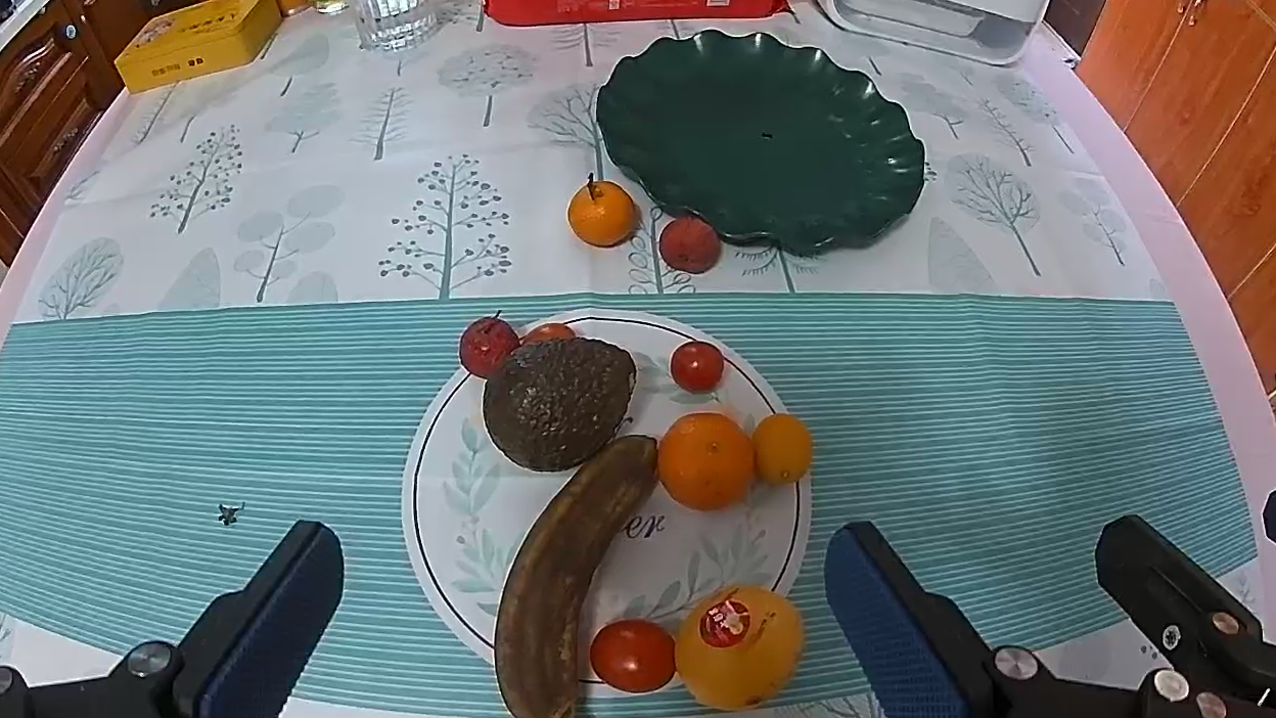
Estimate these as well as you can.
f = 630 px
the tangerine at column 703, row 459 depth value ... 27.6 centimetres
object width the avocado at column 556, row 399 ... 6.5 centimetres
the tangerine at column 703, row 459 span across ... 4.5 centimetres
